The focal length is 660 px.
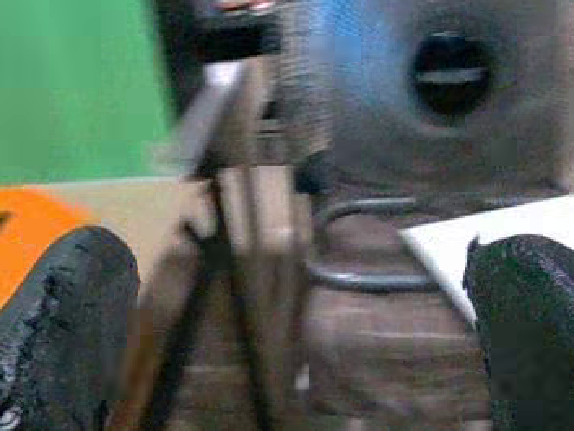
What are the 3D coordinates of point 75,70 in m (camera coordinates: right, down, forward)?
(-0.181, -0.124, 0.552)

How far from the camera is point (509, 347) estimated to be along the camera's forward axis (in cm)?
8.9

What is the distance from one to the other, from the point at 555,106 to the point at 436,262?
0.412m

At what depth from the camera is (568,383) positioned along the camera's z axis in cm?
7.3

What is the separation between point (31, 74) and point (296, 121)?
0.373 meters

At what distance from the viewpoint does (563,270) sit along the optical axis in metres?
0.082

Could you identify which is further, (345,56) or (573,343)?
(345,56)

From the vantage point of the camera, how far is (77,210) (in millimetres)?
552

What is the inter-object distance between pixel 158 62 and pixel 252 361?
1.956 ft

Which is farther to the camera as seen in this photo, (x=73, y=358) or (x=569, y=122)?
(x=569, y=122)

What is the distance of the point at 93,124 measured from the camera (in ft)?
1.887

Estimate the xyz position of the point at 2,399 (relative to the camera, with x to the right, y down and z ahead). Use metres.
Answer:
(-0.027, 0.018, 0.062)

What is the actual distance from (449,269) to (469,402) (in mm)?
402

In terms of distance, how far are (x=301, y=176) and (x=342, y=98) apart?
225 millimetres

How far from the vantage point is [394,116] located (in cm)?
78.1

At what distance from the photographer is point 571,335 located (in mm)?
73

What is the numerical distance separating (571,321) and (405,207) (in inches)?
35.13

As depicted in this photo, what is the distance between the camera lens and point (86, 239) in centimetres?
9.3

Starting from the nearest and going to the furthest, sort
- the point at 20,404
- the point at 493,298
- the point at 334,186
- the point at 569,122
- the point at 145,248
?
the point at 20,404, the point at 493,298, the point at 145,248, the point at 569,122, the point at 334,186

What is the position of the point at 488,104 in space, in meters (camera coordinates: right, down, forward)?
(0.223, -0.123, 0.741)

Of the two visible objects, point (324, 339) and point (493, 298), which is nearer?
point (493, 298)

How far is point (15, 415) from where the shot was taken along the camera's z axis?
62 millimetres

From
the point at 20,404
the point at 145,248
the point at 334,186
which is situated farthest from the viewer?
the point at 334,186
